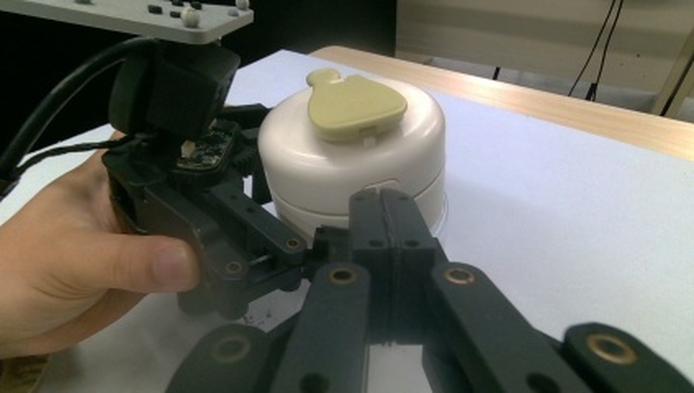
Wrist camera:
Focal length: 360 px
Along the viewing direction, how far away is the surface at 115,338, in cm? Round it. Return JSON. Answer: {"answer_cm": 21}
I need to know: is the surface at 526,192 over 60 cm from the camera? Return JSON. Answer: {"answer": false}
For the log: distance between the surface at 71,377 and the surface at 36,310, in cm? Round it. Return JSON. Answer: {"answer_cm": 9}
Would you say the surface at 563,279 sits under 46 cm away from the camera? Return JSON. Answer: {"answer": true}
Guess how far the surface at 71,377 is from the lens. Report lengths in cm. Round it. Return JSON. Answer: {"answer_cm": 20}
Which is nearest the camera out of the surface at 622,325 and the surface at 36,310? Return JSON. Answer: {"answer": "surface at 36,310"}
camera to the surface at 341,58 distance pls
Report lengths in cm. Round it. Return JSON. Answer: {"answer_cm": 57}
